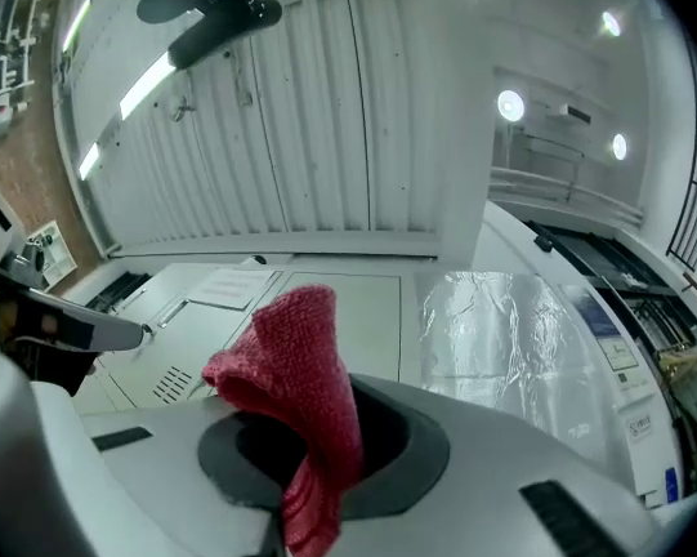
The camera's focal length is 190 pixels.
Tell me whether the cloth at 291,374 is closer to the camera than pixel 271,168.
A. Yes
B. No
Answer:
A.
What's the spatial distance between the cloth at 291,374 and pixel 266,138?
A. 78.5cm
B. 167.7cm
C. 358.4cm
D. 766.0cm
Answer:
B.
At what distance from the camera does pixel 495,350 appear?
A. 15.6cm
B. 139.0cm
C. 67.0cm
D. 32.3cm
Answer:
D.
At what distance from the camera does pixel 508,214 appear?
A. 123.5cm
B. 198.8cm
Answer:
B.
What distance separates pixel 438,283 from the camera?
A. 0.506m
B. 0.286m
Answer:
A.
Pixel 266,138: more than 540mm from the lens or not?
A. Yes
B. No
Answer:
A.
